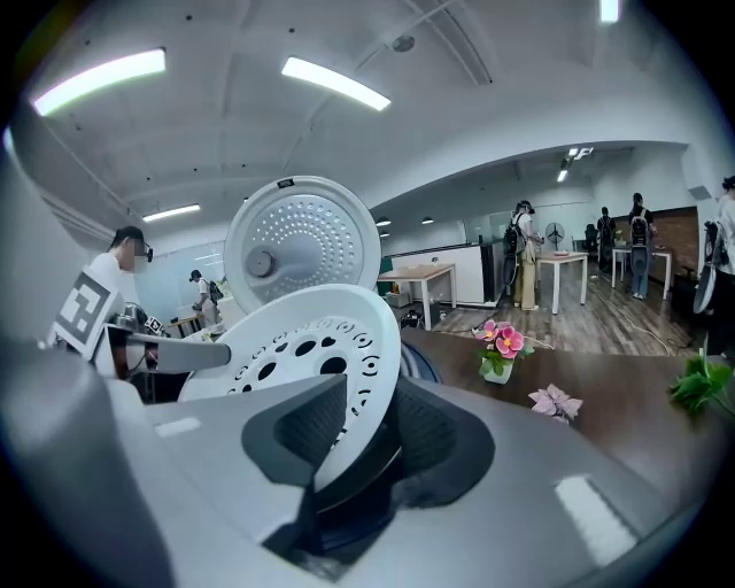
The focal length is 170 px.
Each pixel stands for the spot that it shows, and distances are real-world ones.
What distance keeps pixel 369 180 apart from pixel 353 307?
4.008 metres

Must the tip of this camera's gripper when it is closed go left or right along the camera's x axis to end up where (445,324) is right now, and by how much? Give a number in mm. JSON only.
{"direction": "right", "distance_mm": 1020}

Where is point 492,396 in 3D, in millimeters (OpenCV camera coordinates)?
(259, 226, 292)

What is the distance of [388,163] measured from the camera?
9.472 feet

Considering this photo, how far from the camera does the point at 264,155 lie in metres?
2.763

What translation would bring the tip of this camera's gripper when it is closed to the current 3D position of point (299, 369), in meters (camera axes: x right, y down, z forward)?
(-0.065, 0.026, 0.052)

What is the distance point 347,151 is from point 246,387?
15.232 ft

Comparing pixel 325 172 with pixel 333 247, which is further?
pixel 325 172

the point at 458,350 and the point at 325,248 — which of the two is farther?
the point at 458,350

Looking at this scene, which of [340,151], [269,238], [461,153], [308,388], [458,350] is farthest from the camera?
[340,151]

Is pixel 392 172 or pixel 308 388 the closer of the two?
pixel 308 388

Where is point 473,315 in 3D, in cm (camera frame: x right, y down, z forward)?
(149.0, 34.8, 228.5)

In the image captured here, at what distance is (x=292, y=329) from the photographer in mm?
211

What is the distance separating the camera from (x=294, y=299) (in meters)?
0.208

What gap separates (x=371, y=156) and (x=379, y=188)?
73.0 centimetres

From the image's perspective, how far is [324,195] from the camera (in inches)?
10.25

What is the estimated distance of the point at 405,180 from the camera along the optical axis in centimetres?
278.5

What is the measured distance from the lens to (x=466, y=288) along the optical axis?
8.304 feet

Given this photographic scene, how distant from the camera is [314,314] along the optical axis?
0.210m

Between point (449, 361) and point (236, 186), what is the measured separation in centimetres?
546.1

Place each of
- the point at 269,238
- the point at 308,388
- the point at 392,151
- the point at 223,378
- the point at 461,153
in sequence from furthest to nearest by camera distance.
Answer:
1. the point at 392,151
2. the point at 461,153
3. the point at 269,238
4. the point at 223,378
5. the point at 308,388

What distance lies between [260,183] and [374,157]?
3.022 meters

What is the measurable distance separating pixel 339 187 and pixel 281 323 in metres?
0.223

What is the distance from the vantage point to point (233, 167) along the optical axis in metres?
2.699

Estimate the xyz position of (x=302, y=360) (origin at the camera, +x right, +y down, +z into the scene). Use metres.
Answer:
(-0.072, 0.073, 0.169)

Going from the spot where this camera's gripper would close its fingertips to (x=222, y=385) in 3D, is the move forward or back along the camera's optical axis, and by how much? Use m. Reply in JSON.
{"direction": "forward", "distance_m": 0.033}

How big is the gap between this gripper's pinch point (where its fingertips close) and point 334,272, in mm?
199
